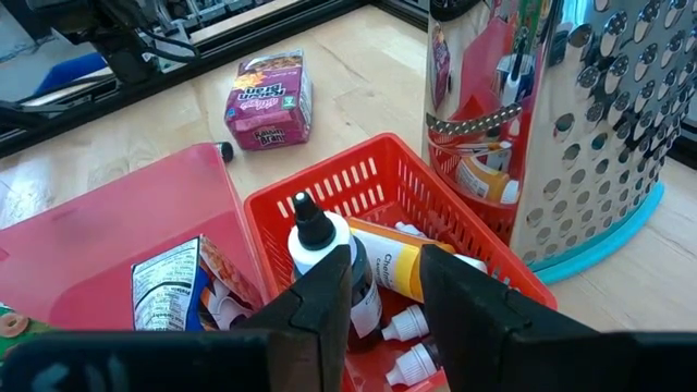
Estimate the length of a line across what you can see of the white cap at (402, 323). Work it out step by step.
True span ~ 1.4 cm
Edges: (399, 313), (408, 339)
Span in pixels = sqrt((408 - 399)**2 + (339 - 313)**2) = 28 px
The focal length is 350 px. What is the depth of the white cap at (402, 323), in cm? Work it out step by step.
Distance from the camera = focal length * true span / span in pixels = 350 * 1.4 / 28 = 17.5 cm
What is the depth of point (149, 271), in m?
0.17
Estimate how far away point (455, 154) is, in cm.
17.9
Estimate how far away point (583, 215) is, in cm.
18.0
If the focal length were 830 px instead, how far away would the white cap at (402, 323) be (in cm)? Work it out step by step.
Distance from the camera = focal length * true span / span in pixels = 830 * 1.4 / 28 = 41.5 cm
